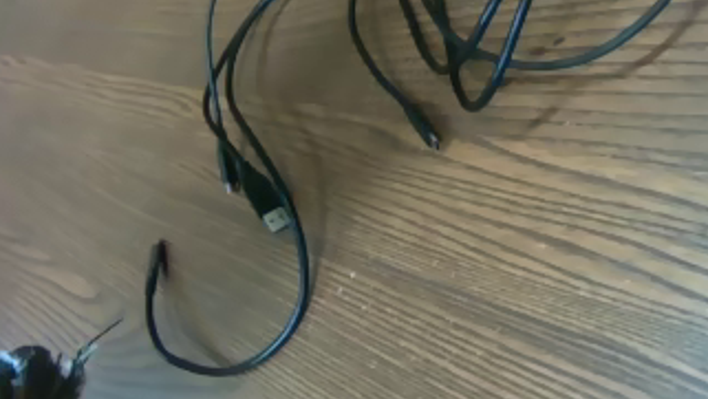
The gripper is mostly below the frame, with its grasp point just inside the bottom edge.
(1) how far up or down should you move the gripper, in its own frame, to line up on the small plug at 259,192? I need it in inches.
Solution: You'd move 6 in down.
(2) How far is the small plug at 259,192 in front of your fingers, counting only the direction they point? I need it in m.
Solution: Approximately 0.30 m.
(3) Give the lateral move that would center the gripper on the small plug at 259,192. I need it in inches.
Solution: Best guess: 4 in to the left.
